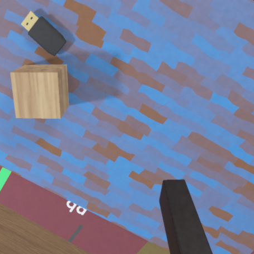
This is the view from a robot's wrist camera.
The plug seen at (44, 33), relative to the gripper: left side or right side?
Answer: Left
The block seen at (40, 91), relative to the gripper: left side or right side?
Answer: Left
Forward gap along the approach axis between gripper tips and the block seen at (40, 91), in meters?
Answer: 0.122 meters
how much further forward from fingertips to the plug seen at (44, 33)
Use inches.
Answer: 6.5 inches
